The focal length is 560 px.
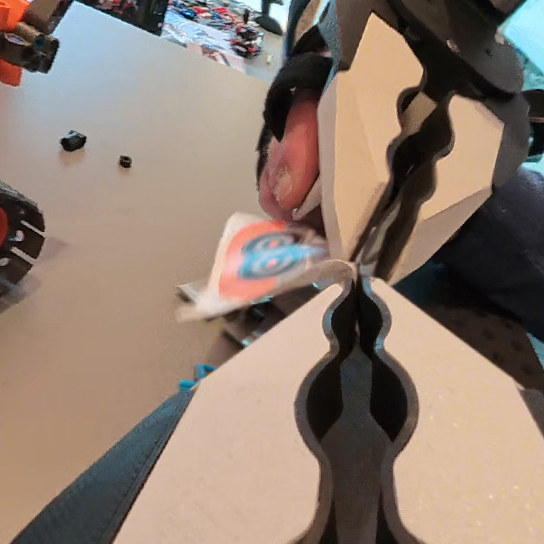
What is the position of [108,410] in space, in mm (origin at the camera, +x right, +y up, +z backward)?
(-62, -56, -228)

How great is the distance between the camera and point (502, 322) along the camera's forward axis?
0.346 meters

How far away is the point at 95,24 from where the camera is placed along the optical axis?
21.49 inches

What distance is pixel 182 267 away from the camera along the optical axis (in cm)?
31.7

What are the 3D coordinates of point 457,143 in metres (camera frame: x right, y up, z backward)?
(0.064, 0.043, -0.189)

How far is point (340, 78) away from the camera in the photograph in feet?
0.591

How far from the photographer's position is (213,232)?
354mm

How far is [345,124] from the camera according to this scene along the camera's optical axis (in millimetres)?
171

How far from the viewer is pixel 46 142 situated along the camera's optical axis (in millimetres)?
367

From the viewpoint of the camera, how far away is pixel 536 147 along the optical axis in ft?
1.935

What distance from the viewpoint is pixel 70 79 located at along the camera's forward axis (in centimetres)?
44.5
